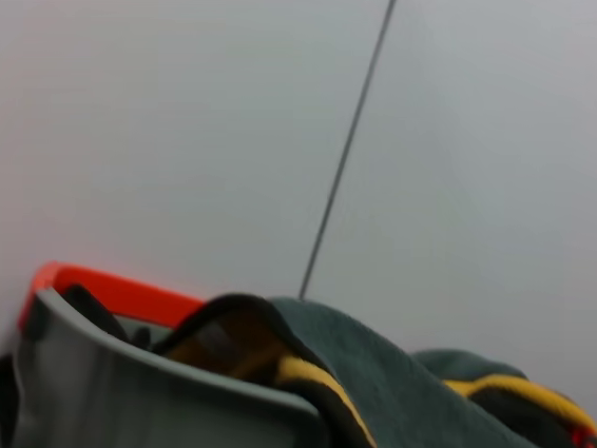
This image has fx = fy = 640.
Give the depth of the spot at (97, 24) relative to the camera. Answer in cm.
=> 41
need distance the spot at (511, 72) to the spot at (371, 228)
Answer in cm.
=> 18
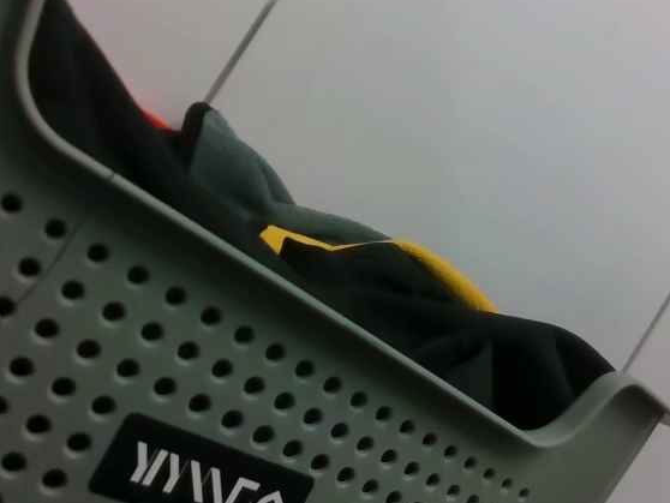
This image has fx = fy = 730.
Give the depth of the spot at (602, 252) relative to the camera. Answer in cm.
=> 57
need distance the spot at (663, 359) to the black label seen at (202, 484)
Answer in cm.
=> 54
